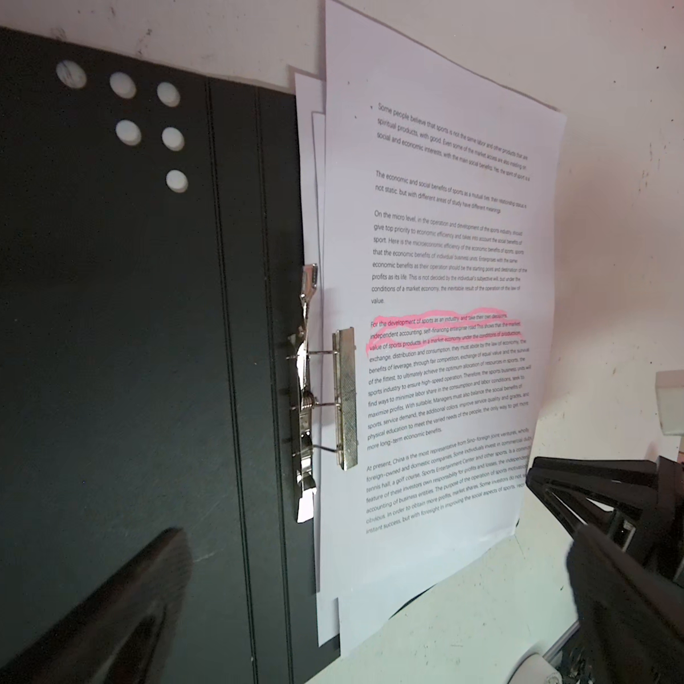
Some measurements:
### Estimate how much forward motion is left before the fingertips draw level with the metal spine clip at pixel column 341, row 350. I need it in inches. Roughly is fine.
4 inches.

### Where does the metal spine clip at pixel column 341, row 350 sit, left or right, with respect to the gripper?
Left.

